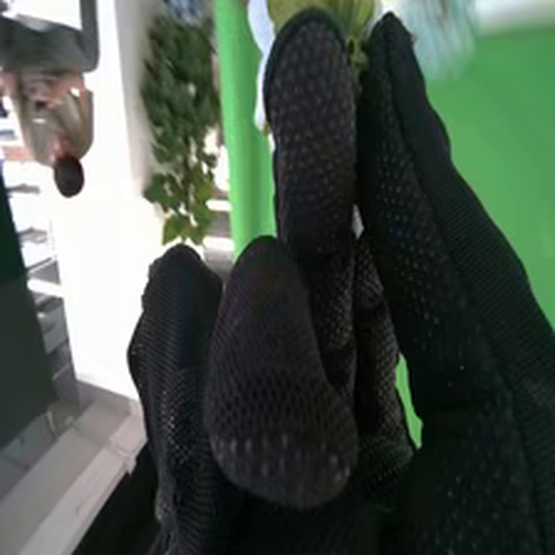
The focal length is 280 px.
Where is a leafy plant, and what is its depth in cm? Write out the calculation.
Location: (179, 97)
Edges: (153, 129), (212, 128)
Size in the image = √((212 − 153)² + (129 − 128)²) = 59 px
True size ≈ 58.1 cm
Distance = focal length × true size ÷ size in the image = 280 × 58.1 ÷ 59 = 275.7 cm
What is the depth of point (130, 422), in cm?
304.0
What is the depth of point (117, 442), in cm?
290.2
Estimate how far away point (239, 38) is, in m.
1.233
